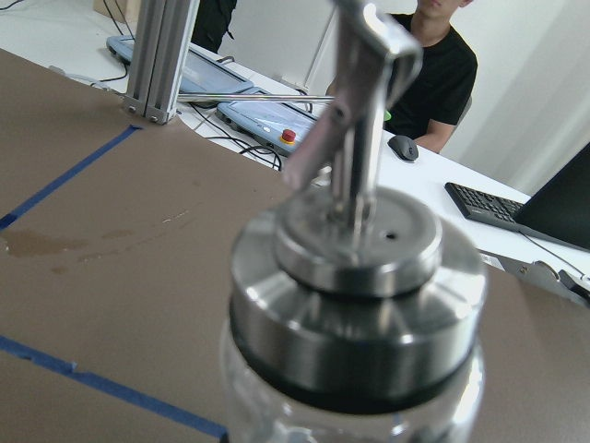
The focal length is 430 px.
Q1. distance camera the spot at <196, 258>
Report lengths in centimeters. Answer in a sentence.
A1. Seen from the camera, the spot at <196, 258> lies at a depth of 43.9 cm.

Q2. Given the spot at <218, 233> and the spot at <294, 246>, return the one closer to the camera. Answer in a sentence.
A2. Of the spot at <294, 246> and the spot at <218, 233>, the one nearer the lens is the spot at <294, 246>.

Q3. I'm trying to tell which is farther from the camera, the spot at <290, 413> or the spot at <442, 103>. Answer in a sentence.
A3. Looking at the spot at <290, 413> and the spot at <442, 103>, the one further back is the spot at <442, 103>.

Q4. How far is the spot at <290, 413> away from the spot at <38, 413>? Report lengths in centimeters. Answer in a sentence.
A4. In the real scene, the spot at <290, 413> and the spot at <38, 413> are separated by 20.8 cm, point to point.

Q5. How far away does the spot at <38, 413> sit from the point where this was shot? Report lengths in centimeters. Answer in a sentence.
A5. From the look of it, the spot at <38, 413> is 27.7 cm from the camera.

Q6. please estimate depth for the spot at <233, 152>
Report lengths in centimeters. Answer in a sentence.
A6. The spot at <233, 152> appears at a camera distance of 63.6 cm.

